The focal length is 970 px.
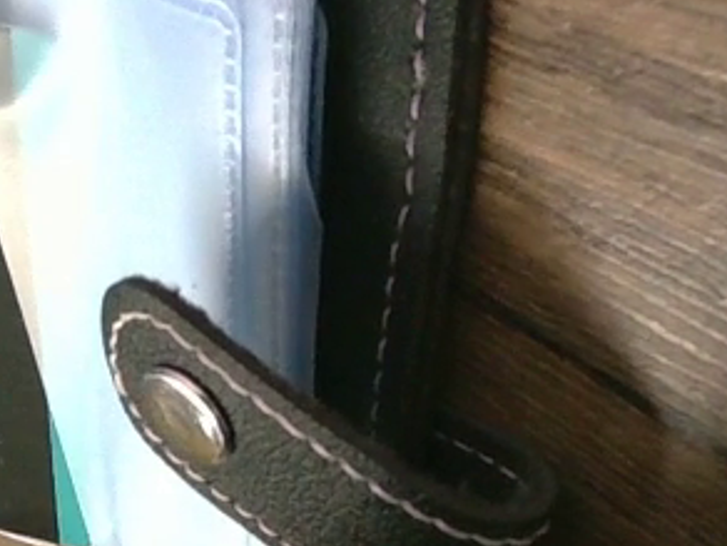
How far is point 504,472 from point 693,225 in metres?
0.025

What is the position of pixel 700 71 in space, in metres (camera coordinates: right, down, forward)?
(0.021, -0.013, 0.064)

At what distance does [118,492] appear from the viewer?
0.123 metres

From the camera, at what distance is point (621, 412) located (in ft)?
0.247

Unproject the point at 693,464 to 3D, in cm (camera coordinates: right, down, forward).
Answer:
(2.4, 1.4, 7.2)

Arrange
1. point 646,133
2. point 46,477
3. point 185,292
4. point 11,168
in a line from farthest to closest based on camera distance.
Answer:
point 46,477 > point 11,168 > point 185,292 > point 646,133

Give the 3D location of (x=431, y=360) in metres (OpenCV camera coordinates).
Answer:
(0.006, 0.008, 0.083)

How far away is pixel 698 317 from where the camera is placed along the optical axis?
6.9 cm

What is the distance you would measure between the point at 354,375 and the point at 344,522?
0.015 m

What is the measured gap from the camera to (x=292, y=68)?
0.256 ft

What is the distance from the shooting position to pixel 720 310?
0.221ft

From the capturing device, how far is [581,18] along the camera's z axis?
6.9 cm

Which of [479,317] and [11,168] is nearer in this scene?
[479,317]

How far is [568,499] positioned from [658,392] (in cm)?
1.5

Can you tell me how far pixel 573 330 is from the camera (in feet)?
0.251

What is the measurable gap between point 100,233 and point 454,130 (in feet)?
0.142

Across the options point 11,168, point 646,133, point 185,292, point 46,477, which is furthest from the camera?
point 46,477

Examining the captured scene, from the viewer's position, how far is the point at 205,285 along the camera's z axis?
0.089 meters

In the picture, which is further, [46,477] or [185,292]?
[46,477]

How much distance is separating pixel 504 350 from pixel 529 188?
0.014 metres

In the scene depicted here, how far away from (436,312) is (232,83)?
0.026 metres

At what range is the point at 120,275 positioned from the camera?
101 millimetres
